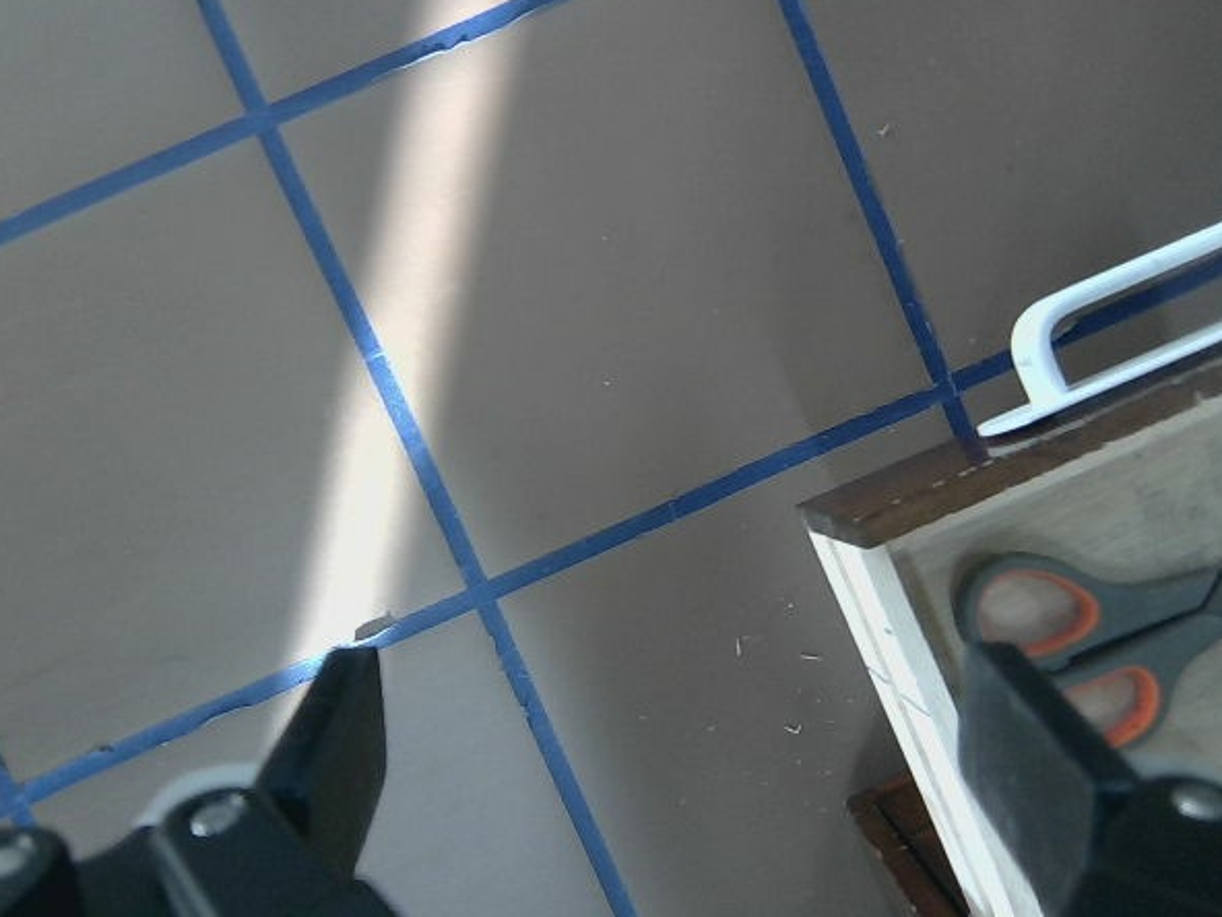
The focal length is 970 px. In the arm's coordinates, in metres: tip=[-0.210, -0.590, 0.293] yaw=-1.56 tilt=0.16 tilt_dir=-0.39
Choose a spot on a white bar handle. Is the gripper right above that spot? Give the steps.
White bar handle: at (1047, 389)
Where the gripper would land: (603, 468)
Error right in the picture: about 0.133 m
Error up in the picture: about 0.038 m
Picture right, in the arm's axes = (cos(yaw), sin(yaw)) = (cos(-1.56), sin(-1.56)) = (0.011, -1.000)
Picture up, in the arm's axes = (-sin(yaw), cos(yaw)) = (1.000, 0.011)
Move = error right * picture right + error up * picture up = 0.133 * (0.011, -1.000) + 0.038 * (1.000, 0.011) = (0.039, -0.133) m
Goal = tip + move = (-0.210, -0.590) + (0.039, -0.133) = (-0.171, -0.723) m
Length of the move = sqrt(0.039^2 + (-0.133)^2) = 0.139 m
Lined up (within 0.02 m)? 0.139 >= 0.02, so no
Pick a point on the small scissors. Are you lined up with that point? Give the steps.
Small scissors: at (1115, 643)
Where the gripper would land: (603, 468)
Error right in the picture: about 0.171 m
Error up in the picture: about -0.051 m
Picture right, in the arm's axes = (cos(yaw), sin(yaw)) = (cos(-1.56), sin(-1.56)) = (0.011, -1.000)
Picture up, in the arm's axes = (-sin(yaw), cos(yaw)) = (1.000, 0.011)
Move = error right * picture right + error up * picture up = 0.171 * (0.011, -1.000) + (-0.051) * (1.000, 0.011) = (-0.049, -0.172) m
Goal = tip + move = (-0.210, -0.590) + (-0.049, -0.172) = (-0.259, -0.762) m
Length of the move = sqrt((-0.049)^2 + (-0.172)^2) = 0.179 m
Lined up (within 0.02 m)? 0.179 >= 0.02, so no
